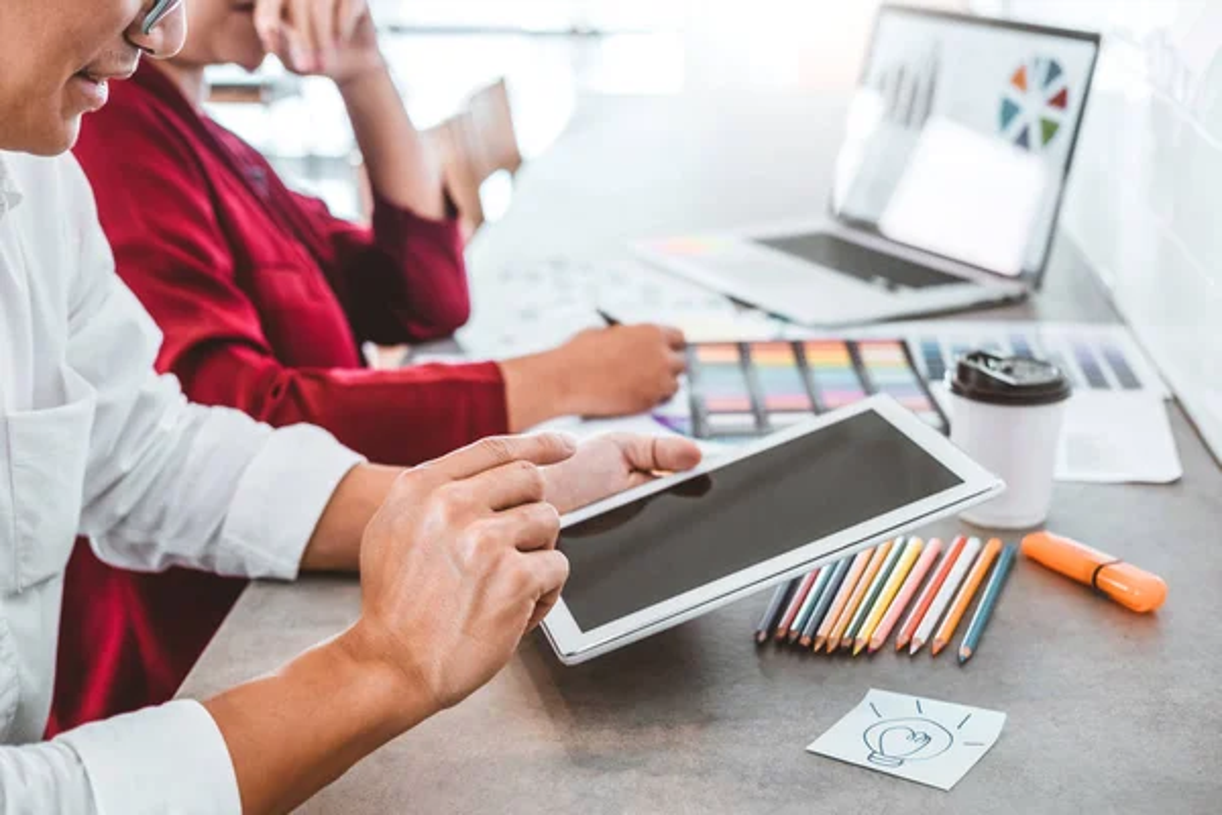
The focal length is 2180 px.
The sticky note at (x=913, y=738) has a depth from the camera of 1.1 m.
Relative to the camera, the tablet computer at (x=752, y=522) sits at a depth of 1.2 m.
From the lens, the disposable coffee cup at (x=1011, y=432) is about 1.3 m away.
